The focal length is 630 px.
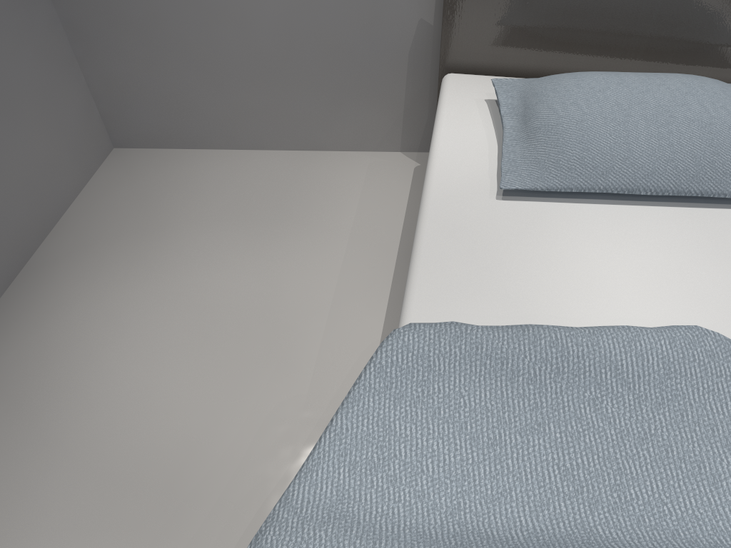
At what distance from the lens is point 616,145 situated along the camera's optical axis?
1.51 m

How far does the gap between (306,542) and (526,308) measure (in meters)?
0.66

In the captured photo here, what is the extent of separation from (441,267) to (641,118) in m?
0.62

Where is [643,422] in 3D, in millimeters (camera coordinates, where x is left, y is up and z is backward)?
(-502, -267, -1142)

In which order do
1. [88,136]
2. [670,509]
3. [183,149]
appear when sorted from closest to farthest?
[670,509] < [88,136] < [183,149]

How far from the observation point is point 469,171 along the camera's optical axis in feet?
5.38

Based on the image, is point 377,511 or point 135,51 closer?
point 377,511

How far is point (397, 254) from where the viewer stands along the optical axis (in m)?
2.03

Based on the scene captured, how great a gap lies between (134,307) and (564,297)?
1265mm

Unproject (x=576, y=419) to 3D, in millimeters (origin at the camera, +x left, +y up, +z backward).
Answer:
(-382, -263, -1146)

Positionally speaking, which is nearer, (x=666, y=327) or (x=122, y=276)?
(x=666, y=327)

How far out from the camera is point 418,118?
2.24 m

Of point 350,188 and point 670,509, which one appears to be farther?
point 350,188

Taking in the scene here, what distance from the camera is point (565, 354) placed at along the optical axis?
1.19 m

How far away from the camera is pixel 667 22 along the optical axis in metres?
1.75

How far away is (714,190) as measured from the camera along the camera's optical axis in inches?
58.9

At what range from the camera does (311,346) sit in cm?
182

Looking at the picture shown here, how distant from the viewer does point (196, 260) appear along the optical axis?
2.05 m

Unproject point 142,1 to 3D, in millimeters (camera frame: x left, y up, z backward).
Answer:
(695, 848, -1972)

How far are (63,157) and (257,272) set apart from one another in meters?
0.81

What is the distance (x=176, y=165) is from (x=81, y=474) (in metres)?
1.19

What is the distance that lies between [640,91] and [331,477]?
119 cm

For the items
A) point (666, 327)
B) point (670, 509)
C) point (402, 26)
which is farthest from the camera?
point (402, 26)
